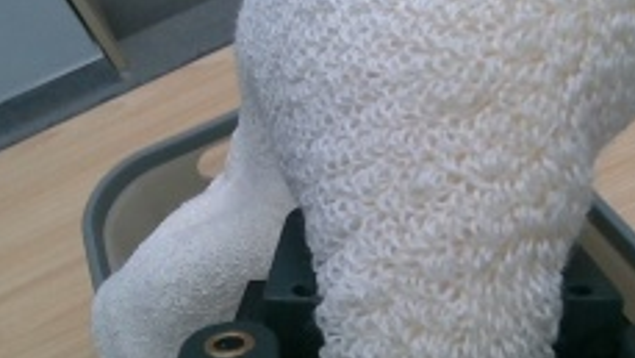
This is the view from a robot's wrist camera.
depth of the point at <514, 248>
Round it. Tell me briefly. It's about 0.07 m away.
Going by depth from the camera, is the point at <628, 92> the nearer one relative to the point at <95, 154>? Yes.
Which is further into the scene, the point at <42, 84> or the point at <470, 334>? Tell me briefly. That would be the point at <42, 84>.
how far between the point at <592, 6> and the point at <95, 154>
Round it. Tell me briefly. Around 0.42 m.
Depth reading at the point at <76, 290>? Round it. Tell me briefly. The camera is 0.37 m from the point at <76, 290>.
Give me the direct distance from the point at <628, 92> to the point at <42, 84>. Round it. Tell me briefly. Around 1.51 m.
